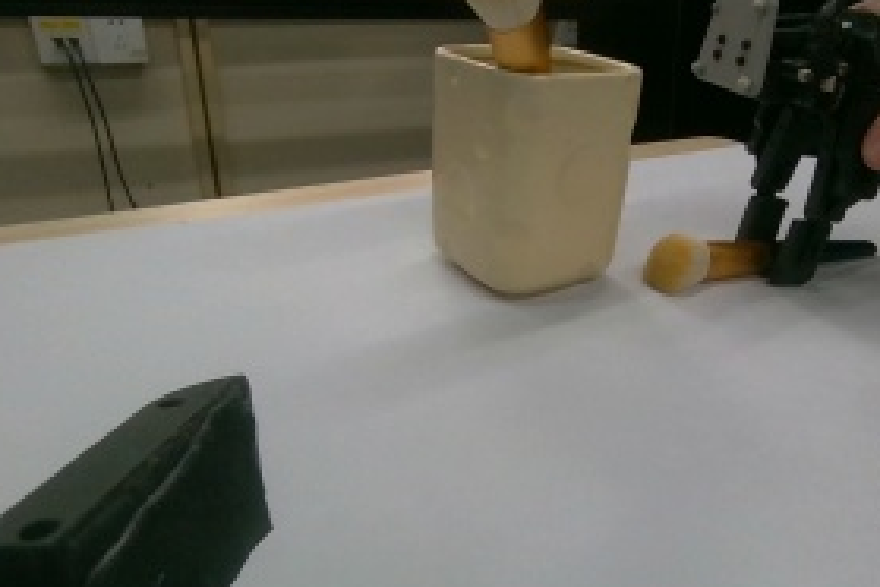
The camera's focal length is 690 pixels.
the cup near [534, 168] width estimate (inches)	4
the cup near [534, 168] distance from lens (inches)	12
